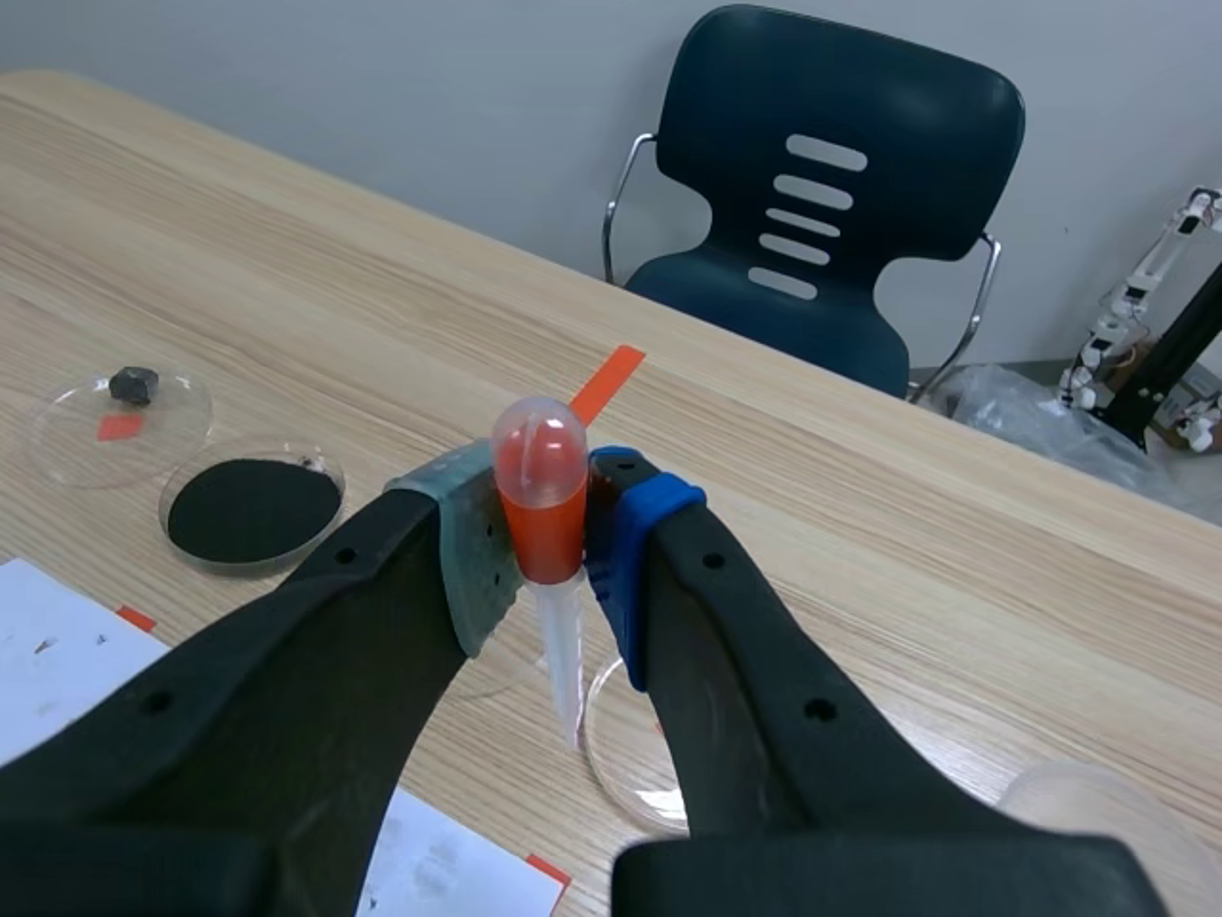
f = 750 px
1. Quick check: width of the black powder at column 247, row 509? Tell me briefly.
Something like 0.08 metres.
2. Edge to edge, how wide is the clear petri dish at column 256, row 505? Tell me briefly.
Close to 0.09 metres.
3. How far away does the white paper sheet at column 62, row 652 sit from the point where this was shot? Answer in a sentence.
The depth is 0.32 metres.
